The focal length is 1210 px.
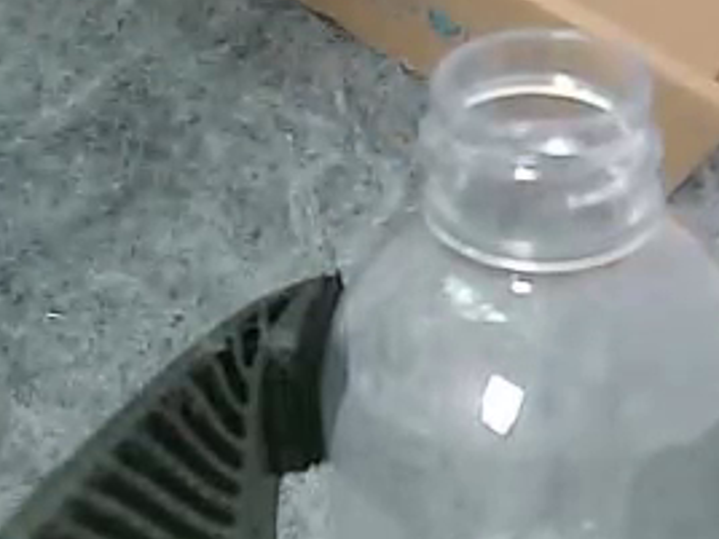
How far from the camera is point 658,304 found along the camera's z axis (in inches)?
4.51

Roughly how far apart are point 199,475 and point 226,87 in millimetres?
184

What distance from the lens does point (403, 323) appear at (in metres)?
0.120

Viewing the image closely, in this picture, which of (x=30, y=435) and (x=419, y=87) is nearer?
(x=30, y=435)

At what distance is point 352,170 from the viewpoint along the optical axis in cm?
27.3

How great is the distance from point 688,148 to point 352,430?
142mm

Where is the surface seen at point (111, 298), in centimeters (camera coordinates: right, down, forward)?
(-5.0, 0.5, 25.8)

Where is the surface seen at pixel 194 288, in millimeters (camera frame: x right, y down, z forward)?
(-34, 4, 260)

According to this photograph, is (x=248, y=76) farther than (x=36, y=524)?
Yes

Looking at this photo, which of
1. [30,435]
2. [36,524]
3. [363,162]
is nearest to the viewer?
[36,524]

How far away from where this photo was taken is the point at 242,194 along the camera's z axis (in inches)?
10.59

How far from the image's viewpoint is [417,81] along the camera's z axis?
0.283 metres

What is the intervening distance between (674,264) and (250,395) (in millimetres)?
42

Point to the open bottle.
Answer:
(545,130)

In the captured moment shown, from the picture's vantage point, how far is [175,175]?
0.883 ft

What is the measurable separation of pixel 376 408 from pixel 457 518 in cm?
1.3

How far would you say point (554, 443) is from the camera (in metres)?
0.115

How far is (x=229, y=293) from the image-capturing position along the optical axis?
26.0 cm
